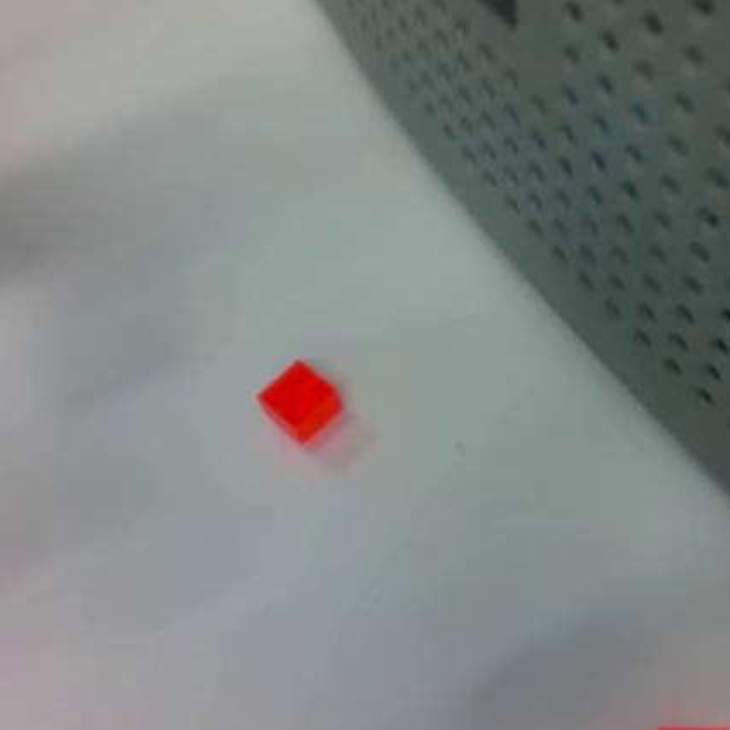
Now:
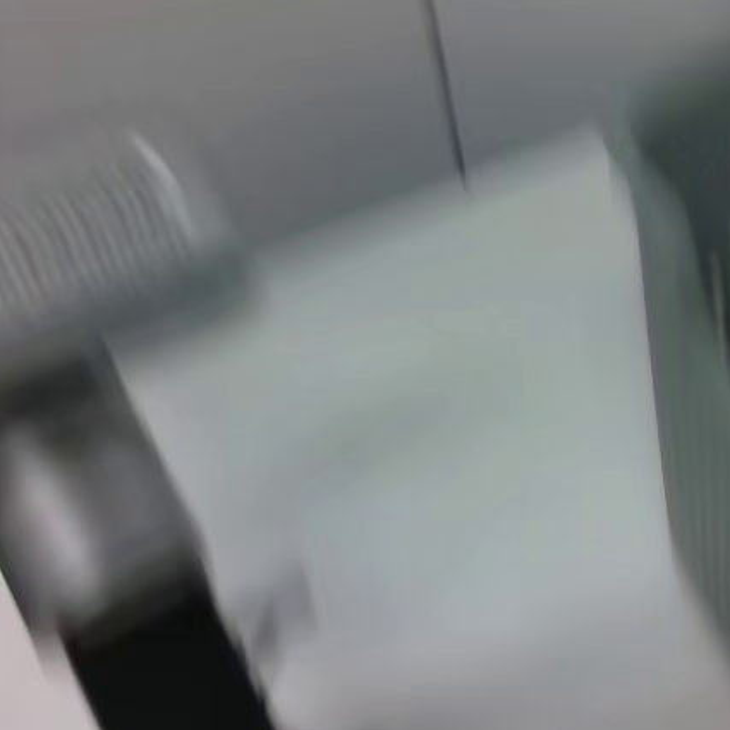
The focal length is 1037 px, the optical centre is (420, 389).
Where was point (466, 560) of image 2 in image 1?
[57, 65]
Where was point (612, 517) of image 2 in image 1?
[240, 0]
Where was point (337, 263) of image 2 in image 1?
out of view
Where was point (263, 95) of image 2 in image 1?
out of view
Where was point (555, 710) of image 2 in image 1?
[165, 211]
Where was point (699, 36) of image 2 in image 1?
out of view
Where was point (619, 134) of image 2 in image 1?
out of view
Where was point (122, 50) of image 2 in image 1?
out of view
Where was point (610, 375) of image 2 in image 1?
out of view
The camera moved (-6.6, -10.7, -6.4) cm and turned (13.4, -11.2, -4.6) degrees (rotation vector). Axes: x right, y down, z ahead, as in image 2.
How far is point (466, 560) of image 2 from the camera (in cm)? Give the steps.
In image 1: (57, 65)
Lens distortion: small
With the camera's turn undone = (57, 65) rotated by (-13.4, 11.2, 4.6) degrees = (299, 309)
Shift in y = 309 - 560 = -251 px
Pixels from centre = 309 - 389 = -80 px
Depth = (focal length * move down - pixels from centre * move ahead) / shift = (1037 * (-10.7) - (-80) * (-6.4)) / (-251) = (-11095.9 - 512) / (-251) = -11607.9 / (-251) = 46.2 cm
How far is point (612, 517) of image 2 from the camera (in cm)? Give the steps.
In image 1: (240, 0)
Lens distortion: small
With the camera's turn undone = (240, 0) rotated by (-13.4, 11.2, 4.6) degrees = (470, 258)
Shift in y = 258 - 517 = -259 px
Pixels from centre = 258 - 389 = -131 px
Depth = (focal length * move down - pixels from centre * move ahead) / shift = (1037 * (-10.7) - (-131) * (-6.4)) / (-259) = (-11095.9 - 838.4) / (-259) = -11934.3 / (-259) = 46.1 cm
